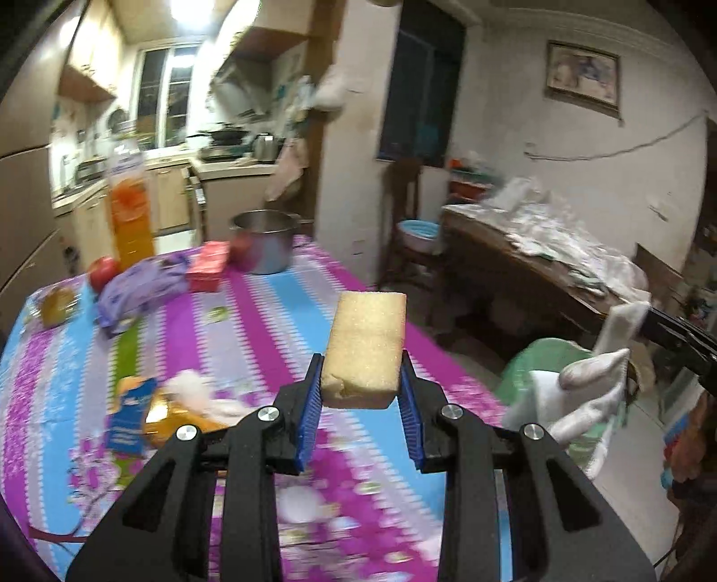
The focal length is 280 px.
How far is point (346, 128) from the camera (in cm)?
126.3
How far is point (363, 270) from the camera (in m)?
1.88
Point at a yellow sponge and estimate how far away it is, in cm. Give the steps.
Pixel: (362, 362)
Opposite edges: (328, 345), (401, 354)
Size in pixels = sqrt((401 - 328)^2 + (354 - 345)^2) = 74 px
Real size ≈ 3.0 cm
Distance = focal length * real size / size in pixels = 280 * 3.0 / 74 = 11.4 cm
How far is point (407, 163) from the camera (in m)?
1.57
